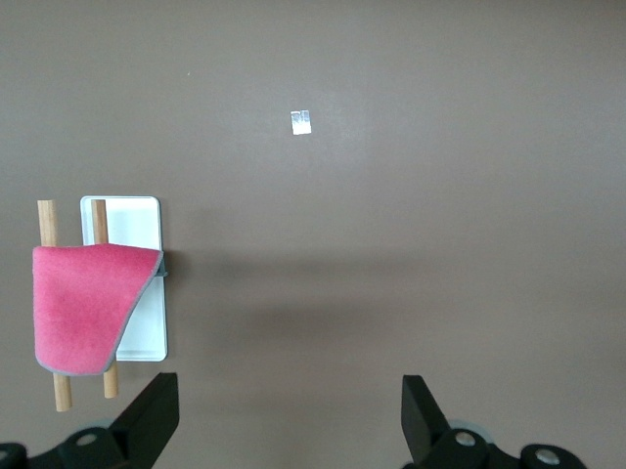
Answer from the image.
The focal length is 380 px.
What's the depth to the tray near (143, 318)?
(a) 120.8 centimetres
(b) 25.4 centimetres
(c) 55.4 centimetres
(c) 55.4 centimetres
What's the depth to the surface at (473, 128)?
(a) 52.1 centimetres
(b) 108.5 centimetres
(a) 52.1 centimetres
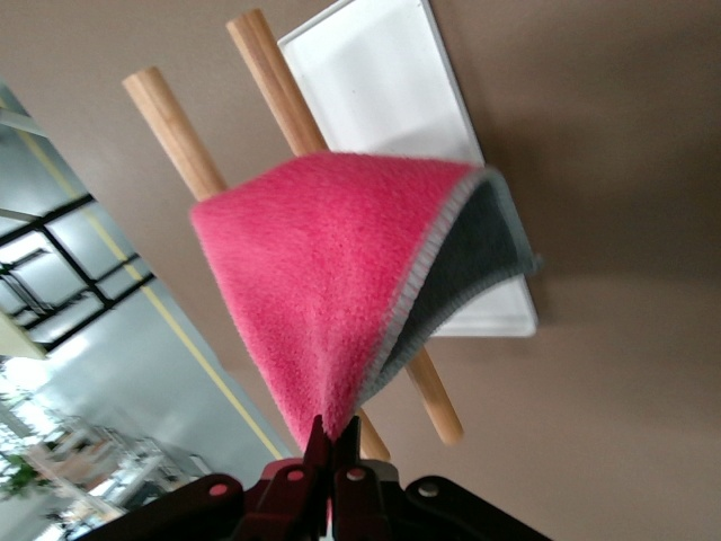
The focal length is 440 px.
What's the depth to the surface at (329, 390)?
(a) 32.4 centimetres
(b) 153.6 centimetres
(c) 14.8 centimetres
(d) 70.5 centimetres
(c) 14.8 centimetres
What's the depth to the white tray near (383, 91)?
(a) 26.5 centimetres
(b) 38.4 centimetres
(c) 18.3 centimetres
(a) 26.5 centimetres
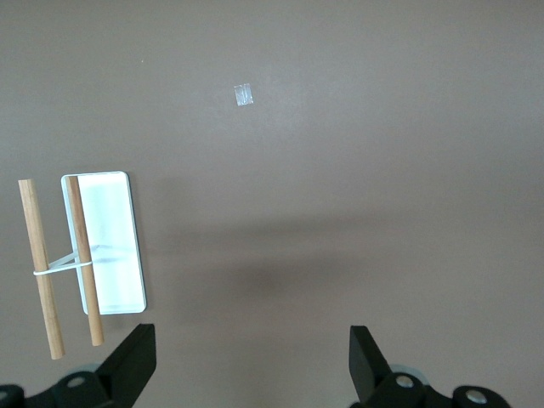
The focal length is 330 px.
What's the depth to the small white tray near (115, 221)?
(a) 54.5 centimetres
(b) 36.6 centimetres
(a) 54.5 centimetres
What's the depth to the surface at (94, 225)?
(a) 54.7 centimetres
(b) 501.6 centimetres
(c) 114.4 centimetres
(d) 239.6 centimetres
(a) 54.7 centimetres
